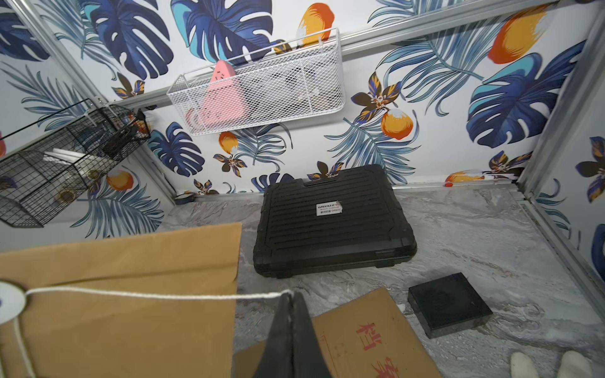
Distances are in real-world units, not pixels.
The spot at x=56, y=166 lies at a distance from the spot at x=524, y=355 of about 100 cm.
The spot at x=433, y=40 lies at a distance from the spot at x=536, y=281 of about 49 cm.
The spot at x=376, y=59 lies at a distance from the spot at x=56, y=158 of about 79 cm.
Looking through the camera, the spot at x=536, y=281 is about 41 cm away.
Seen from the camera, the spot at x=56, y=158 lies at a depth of 51 cm.
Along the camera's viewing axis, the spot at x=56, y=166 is 52 cm out.
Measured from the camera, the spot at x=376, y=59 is 48 cm away.
